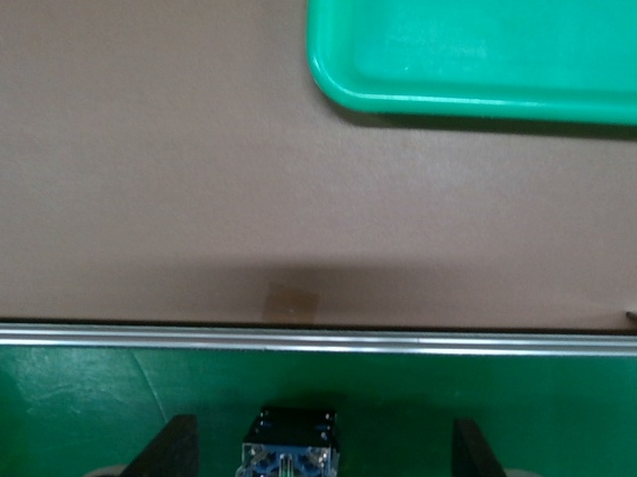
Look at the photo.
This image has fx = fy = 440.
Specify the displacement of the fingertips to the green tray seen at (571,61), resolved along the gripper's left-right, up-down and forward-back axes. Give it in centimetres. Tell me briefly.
It needs 12.3cm right, 16.2cm up and 8.0cm forward.
